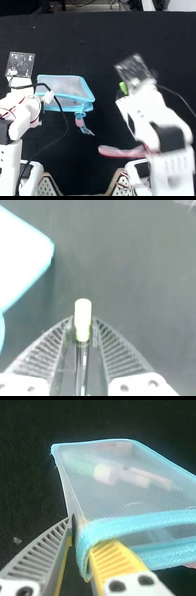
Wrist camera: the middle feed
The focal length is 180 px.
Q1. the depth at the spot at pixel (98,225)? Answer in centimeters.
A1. Estimated at 35.2 centimeters.

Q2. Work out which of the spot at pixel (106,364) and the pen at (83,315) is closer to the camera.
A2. Pretty sure it's the spot at pixel (106,364).

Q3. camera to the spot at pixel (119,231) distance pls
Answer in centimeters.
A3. Roughly 35.8 centimeters from the viewpoint.

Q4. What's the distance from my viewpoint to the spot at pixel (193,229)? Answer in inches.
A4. Around 15.8 inches.

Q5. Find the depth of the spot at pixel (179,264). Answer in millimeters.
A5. 365 millimeters, roughly.

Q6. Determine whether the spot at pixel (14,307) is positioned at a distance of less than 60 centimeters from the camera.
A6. yes

